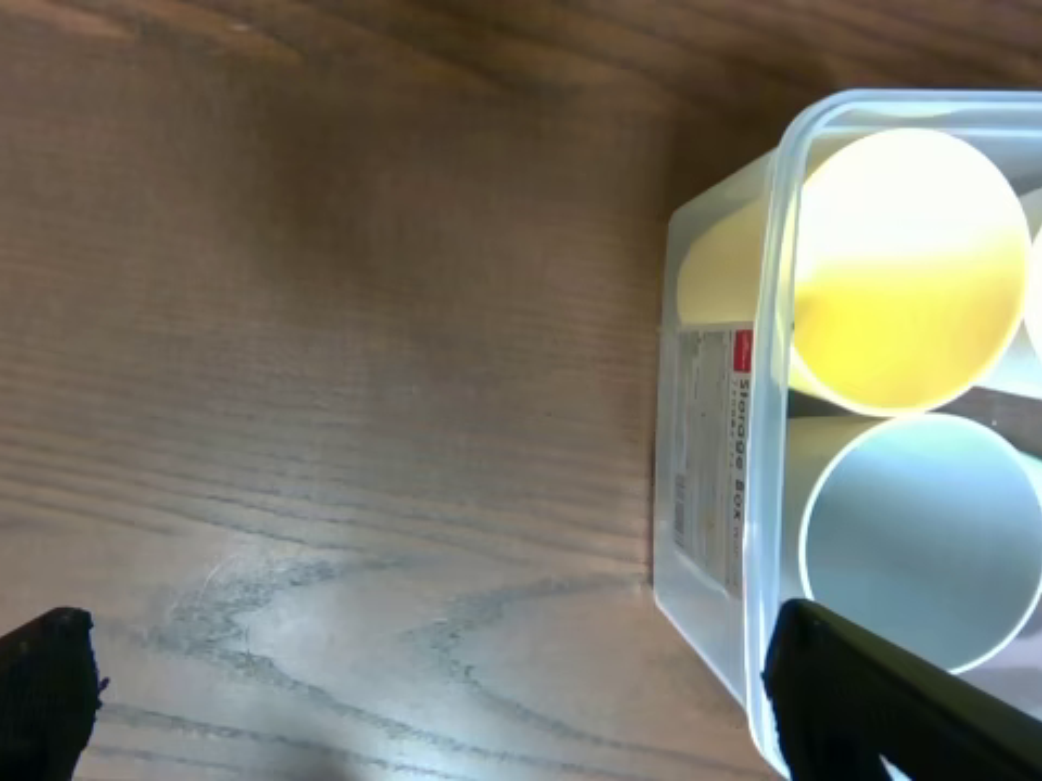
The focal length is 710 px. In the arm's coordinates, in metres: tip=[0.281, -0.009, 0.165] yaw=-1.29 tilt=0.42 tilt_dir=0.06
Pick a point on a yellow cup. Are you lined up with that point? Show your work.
Yellow cup: pixel (912, 250)
Spot straight below the gripper: (369, 457)
Offset right in the image ≈ 0.166 m
Offset up in the image ≈ 0.073 m
Image right, in the arm's axes = (cos(yaw), sin(yaw)) = (cos(-1.29), sin(-1.29)) = (0.277, -0.961)
Image up, in the arm's axes = (-sin(yaw), cos(yaw)) = (0.961, 0.277)
Move = offset right · image right + offset up · image up = 0.166 · (0.277, -0.961) + 0.073 · (0.961, 0.277) = (0.116, -0.139) m
New position = tip + move = (0.281, -0.009) + (0.116, -0.139) = (0.397, -0.148) m
Length of the move = √(0.116² + (-0.139)²) = 0.181 m
Lined up (within 0.02 m)? 0.181 ≥ 0.02, so no
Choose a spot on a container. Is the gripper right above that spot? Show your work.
Container: pixel (1036, 131)
Spot straight below the gripper: (369, 457)
Offset right in the image ≈ 0.176 m
Offset up in the image ≈ 0.101 m
Image right, in the arm's axes = (cos(yaw), sin(yaw)) = (cos(-1.29), sin(-1.29)) = (0.277, -0.961)
Image up, in the arm's axes = (-sin(yaw), cos(yaw)) = (0.961, 0.277)
Move = offset right · image right + offset up · image up = 0.176 · (0.277, -0.961) + 0.101 · (0.961, 0.277) = (0.146, -0.141) m
New position = tip + move = (0.281, -0.009) + (0.146, -0.141) = (0.427, -0.150) m
Length of the move = √(0.146² + (-0.141)²) = 0.203 m
Lined up (within 0.02 m)? 0.203 ≥ 0.02, so no
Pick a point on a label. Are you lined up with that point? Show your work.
Label: pixel (708, 380)
Spot straight below the gripper: (369, 457)
Offset right in the image ≈ 0.103 m
Offset up in the image ≈ 0.032 m
Image right, in the arm's axes = (cos(yaw), sin(yaw)) = (cos(-1.29), sin(-1.29)) = (0.277, -0.961)
Image up, in the arm's axes = (-sin(yaw), cos(yaw)) = (0.961, 0.277)
Move = offset right · image right + offset up · image up = 0.103 · (0.277, -0.961) + 0.032 · (0.961, 0.277) = (0.059, -0.090) m
New position = tip + move = (0.281, -0.009) + (0.059, -0.090) = (0.340, -0.099) m
Length of the move = √(0.059² + (-0.090)²) = 0.108 m
Lined up (within 0.02 m)? 0.108 ≥ 0.02, so no
